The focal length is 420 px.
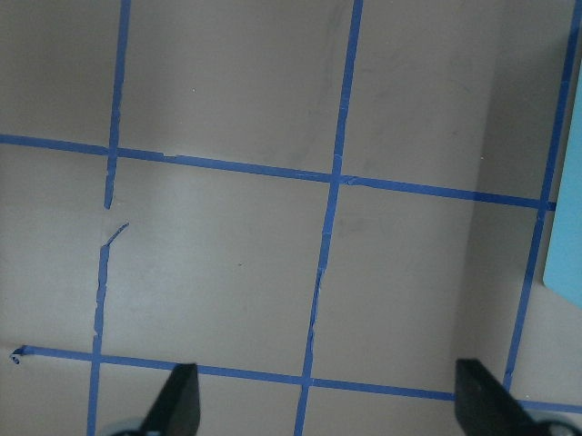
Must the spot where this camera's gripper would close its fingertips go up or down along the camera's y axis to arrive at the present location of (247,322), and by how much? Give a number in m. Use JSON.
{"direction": "down", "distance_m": 0.064}

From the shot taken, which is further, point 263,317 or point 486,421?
point 263,317

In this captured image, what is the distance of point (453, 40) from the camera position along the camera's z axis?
454 mm

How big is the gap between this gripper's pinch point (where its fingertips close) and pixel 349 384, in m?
0.37

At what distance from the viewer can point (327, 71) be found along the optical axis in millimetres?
455

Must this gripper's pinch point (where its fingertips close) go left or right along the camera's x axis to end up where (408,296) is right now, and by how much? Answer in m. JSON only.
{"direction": "right", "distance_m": 0.119}

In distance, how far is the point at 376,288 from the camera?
0.48 metres

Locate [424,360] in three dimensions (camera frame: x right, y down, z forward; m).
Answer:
(0.151, 0.172, 0.497)

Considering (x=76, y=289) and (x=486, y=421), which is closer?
(x=486, y=421)

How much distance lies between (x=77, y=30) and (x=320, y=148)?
0.29 m

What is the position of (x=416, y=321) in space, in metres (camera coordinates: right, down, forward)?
(0.141, 0.124, 0.491)

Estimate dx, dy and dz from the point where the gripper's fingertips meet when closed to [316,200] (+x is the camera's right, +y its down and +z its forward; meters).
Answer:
(0.012, -0.077, 0.312)

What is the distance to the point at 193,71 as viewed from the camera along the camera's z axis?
1.481ft

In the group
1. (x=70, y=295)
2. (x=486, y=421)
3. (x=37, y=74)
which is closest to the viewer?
(x=486, y=421)

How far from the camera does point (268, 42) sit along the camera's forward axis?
0.45 m

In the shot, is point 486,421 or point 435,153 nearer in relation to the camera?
point 486,421

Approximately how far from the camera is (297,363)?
49.4cm

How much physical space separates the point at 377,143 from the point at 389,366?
0.857ft

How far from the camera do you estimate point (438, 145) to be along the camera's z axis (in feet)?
1.53

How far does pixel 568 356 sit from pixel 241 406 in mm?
397

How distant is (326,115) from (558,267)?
1.030ft

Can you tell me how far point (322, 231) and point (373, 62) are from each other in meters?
0.19

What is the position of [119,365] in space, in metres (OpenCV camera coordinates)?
(-0.207, 0.176, 0.490)

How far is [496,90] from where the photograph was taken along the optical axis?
1.513 ft

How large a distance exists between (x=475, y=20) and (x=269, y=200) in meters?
0.30

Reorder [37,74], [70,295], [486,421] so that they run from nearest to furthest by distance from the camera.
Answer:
[486,421], [37,74], [70,295]

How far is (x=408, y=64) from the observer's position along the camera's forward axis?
1.495 ft
